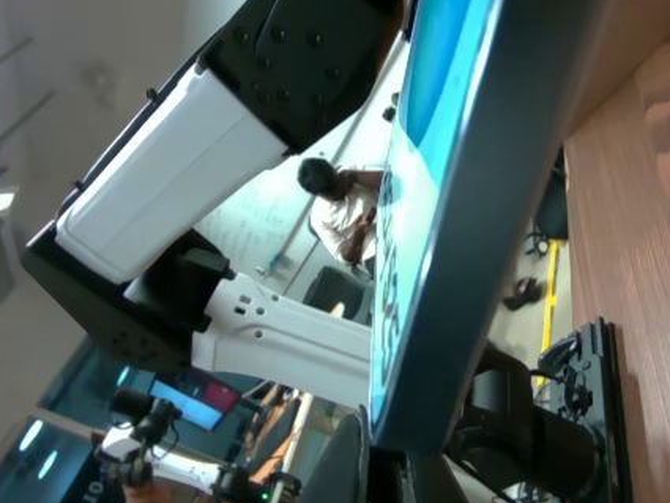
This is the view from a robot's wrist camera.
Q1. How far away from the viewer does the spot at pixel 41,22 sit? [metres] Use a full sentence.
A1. The spot at pixel 41,22 is at a depth of 3.16 m.

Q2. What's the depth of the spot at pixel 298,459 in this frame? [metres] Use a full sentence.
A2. The distance between the camera and the spot at pixel 298,459 comes out to 1.42 m.

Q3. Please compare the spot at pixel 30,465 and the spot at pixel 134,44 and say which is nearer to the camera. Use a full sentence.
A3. Of the spot at pixel 30,465 and the spot at pixel 134,44, nearest the camera position is the spot at pixel 134,44.

